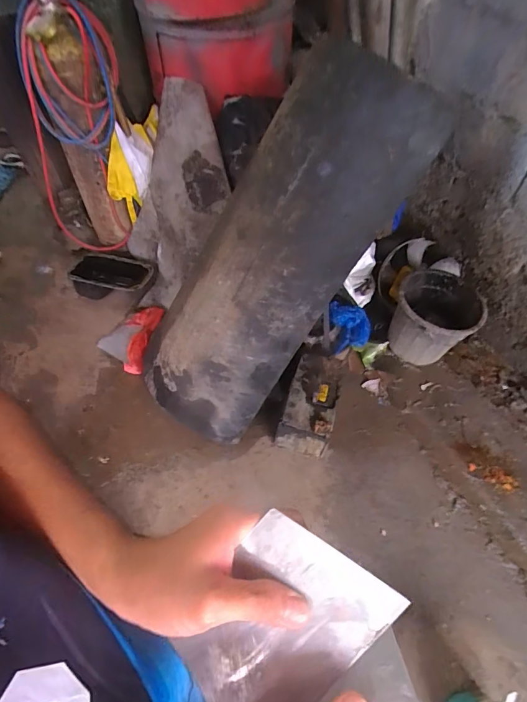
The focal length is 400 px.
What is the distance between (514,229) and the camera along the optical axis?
1.31m

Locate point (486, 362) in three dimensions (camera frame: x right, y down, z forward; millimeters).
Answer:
(883, 45, 1562)

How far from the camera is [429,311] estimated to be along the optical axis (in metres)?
1.67

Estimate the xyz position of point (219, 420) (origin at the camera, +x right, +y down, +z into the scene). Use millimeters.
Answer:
(-147, 232, 1310)

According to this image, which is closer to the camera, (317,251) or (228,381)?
(317,251)

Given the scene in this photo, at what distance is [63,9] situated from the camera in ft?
3.80

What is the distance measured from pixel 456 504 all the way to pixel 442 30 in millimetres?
1460

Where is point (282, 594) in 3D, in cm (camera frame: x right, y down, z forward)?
(1.2, 15.2, 24.6)

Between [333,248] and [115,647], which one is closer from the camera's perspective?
[115,647]

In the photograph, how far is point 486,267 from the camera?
4.770 feet

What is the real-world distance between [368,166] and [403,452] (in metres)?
0.94

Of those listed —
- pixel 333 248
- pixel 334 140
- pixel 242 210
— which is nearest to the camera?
pixel 334 140

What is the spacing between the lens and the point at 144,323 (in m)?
1.65

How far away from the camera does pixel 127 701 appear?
0.26 m

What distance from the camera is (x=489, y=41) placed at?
1.16 metres

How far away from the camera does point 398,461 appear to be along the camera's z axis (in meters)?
1.33

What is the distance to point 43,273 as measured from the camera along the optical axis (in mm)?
1792

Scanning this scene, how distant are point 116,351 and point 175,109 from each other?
904 millimetres

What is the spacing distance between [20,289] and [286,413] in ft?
4.35

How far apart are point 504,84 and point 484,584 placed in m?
1.43

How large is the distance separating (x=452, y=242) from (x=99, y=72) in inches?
55.07

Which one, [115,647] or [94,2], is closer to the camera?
[115,647]

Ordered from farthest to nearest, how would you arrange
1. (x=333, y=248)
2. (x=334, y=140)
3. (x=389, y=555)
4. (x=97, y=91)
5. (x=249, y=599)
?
(x=97, y=91) > (x=389, y=555) > (x=333, y=248) > (x=334, y=140) > (x=249, y=599)
